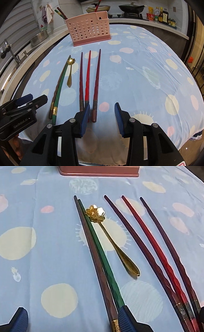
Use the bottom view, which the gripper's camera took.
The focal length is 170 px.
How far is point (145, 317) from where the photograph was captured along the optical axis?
5.90 inches

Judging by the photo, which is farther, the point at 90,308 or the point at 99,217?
the point at 99,217

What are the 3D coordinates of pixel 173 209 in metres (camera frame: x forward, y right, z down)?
(0.296, 0.138, -0.076)

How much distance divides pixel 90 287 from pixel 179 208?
0.250 meters

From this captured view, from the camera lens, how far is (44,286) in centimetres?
15.2

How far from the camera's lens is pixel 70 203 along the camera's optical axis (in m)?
0.250

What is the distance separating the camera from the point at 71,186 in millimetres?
284

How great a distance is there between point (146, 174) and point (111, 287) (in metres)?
0.345

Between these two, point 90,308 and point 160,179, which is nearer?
point 90,308

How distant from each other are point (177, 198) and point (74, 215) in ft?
0.791

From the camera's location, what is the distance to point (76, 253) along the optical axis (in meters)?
0.187

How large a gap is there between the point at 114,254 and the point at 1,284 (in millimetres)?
128

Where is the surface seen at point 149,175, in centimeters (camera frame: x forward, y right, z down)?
(39.5, 12.9, -18.7)

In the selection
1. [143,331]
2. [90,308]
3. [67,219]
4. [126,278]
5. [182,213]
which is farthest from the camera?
[182,213]

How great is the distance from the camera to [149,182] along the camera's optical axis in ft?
1.175

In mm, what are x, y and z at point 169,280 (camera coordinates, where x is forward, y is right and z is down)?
(186, 81, 35)

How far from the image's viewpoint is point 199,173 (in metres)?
0.793

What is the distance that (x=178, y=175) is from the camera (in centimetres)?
46.2

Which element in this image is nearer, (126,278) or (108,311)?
(108,311)

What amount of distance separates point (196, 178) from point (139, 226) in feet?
1.521

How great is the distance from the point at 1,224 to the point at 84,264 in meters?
0.130

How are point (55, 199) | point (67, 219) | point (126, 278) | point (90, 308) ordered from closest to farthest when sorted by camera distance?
point (90, 308) < point (126, 278) < point (67, 219) < point (55, 199)

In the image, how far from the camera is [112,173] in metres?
0.347
